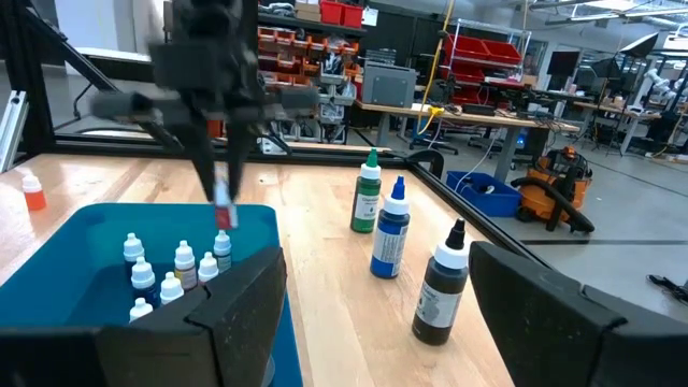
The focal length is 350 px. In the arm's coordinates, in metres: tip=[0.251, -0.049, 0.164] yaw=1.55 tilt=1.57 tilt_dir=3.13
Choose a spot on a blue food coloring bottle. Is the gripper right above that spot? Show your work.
Blue food coloring bottle: pixel (395, 218)
Spot straight below the gripper: below the image
Gap right in the image ≈ 0.054 m
Gap up in the image ≈ 0.251 m
Image right, in the arm's axes = (cos(yaw), sin(yaw)) = (cos(1.55), sin(1.55)) = (0.021, 1.000)
Image up, in the arm's axes = (-sin(yaw), cos(yaw)) = (-1.000, 0.021)
Move = gap right × image right + gap up × image up = 0.054 × (0.021, 1.000) + 0.251 × (-1.000, 0.021) = (-0.250, 0.059) m
Goal = tip + move = (0.251, -0.049) + (-0.250, 0.059) = (0.001, 0.010) m
Distance to move = √((-0.250)² + 0.059²) = 0.257 m
Lined up (within 0.02 m)? 0.257 ≥ 0.02, so no
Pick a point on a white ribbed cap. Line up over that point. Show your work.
White ribbed cap: pixel (142, 269)
Spot straight below the gripper: below the image
Gap right in the image ≈ -0.175 m
Gap up in the image ≈ 0.166 m
Image right, in the arm's axes = (cos(yaw), sin(yaw)) = (cos(1.55), sin(1.55)) = (0.021, 1.000)
Image up, in the arm's axes = (-sin(yaw), cos(yaw)) = (-1.000, 0.021)
Move = gap right × image right + gap up × image up = -0.175 × (0.021, 1.000) + 0.166 × (-1.000, 0.021) = (-0.170, -0.172) m
Goal = tip + move = (0.251, -0.049) + (-0.170, -0.172) = (0.081, -0.221) m
Distance to move = √((-0.170)² + (-0.172)²) = 0.242 m
Lined up before moving (within 0.02 m)? 0.242 ≥ 0.02, so no
